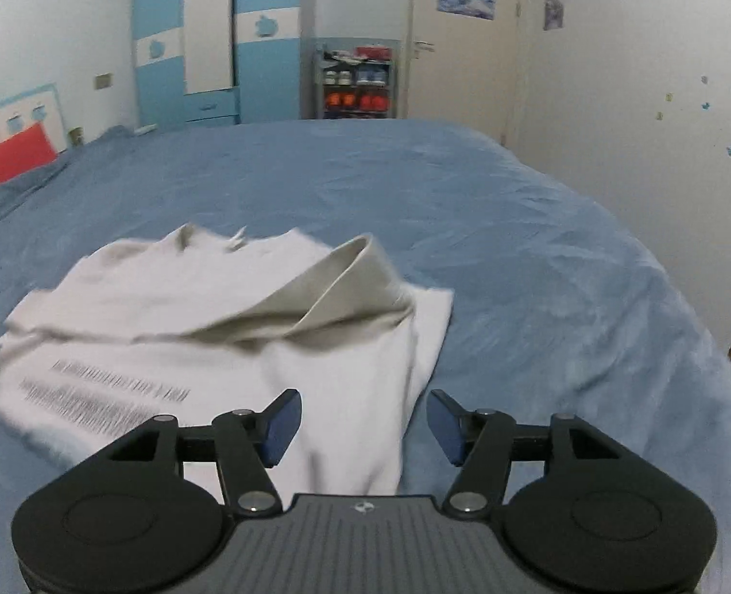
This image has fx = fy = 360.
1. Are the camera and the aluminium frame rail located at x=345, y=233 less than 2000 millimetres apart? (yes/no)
No aluminium frame rail visible
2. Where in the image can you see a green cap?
No green cap in this image
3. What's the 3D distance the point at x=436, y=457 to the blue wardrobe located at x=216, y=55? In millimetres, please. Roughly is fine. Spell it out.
Two thousand two hundred thirty-two millimetres
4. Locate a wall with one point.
x=626, y=108
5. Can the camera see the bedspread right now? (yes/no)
Yes
